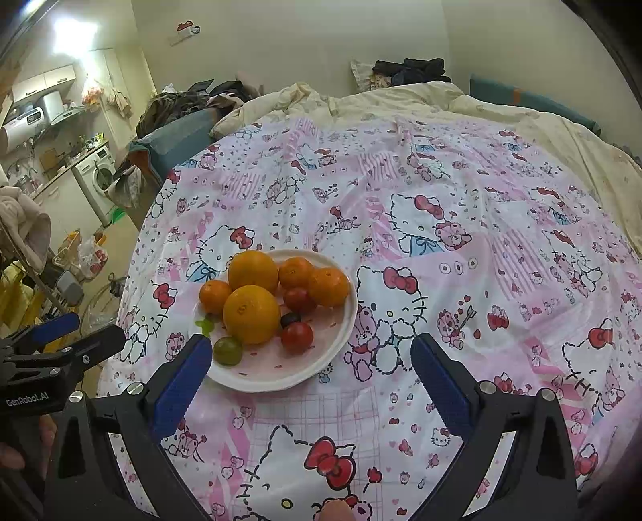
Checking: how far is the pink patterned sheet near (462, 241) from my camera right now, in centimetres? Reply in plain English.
Judging by eye, the pink patterned sheet near (462, 241) is 29.2 centimeters from the camera.
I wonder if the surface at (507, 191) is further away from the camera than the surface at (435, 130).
nope
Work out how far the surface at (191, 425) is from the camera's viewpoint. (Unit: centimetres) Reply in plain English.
Judging by eye, the surface at (191, 425) is 19.5 centimeters from the camera.
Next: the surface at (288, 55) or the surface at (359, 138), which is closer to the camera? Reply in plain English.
Of the two, the surface at (288, 55) and the surface at (359, 138), the one nearest the camera is the surface at (359, 138).
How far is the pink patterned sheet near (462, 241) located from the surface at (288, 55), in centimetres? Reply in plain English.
The surface at (288, 55) lies at a distance from the pink patterned sheet near (462, 241) of about 156.6 centimeters.
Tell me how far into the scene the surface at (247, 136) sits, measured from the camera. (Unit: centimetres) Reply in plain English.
Seen from the camera, the surface at (247, 136) lies at a depth of 64.3 centimeters.
